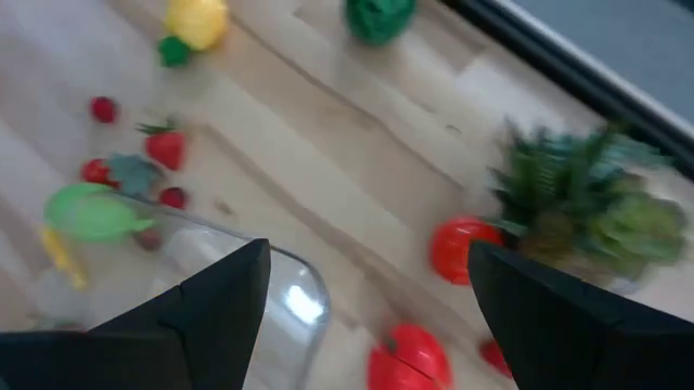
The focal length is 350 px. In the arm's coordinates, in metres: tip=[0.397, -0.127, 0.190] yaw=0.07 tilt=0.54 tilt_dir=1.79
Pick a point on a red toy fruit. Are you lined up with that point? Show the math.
Red toy fruit: at (463, 229)
Going straight down, the gripper lands at: (377, 255)
Error right in the picture ≈ 0.065 m
Error up in the picture ≈ 0.021 m
Picture right, in the arm's axes = (cos(yaw), sin(yaw)) = (cos(0.07), sin(0.07)) = (0.998, 0.070)
Picture up, in the arm's axes = (-sin(yaw), cos(yaw)) = (-0.070, 0.998)
Move = error right × picture right + error up × picture up = 0.065 × (0.998, 0.070) + 0.021 × (-0.070, 0.998) = (0.063, 0.026) m
Goal = tip + move = (0.397, -0.127) + (0.063, 0.026) = (0.460, -0.101) m
Length of the move = √(0.063² + 0.026²) = 0.068 m
Lined up (within 0.02 m)? 0.068 ≥ 0.02, so no
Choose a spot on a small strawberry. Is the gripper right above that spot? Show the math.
Small strawberry: at (165, 142)
Going straight down, the gripper lands at: (377, 255)
Error right in the picture ≈ -0.178 m
Error up in the picture ≈ 0.094 m
Picture right, in the arm's axes = (cos(yaw), sin(yaw)) = (cos(0.07), sin(0.07)) = (0.998, 0.070)
Picture up, in the arm's axes = (-sin(yaw), cos(yaw)) = (-0.070, 0.998)
Move = error right × picture right + error up × picture up = -0.178 × (0.998, 0.070) + 0.094 × (-0.070, 0.998) = (-0.184, 0.081) m
Goal = tip + move = (0.397, -0.127) + (-0.184, 0.081) = (0.213, -0.046) m
Length of the move = √((-0.184)² + 0.081²) = 0.201 m
Lined up (within 0.02 m)? 0.201 ≥ 0.02, so no
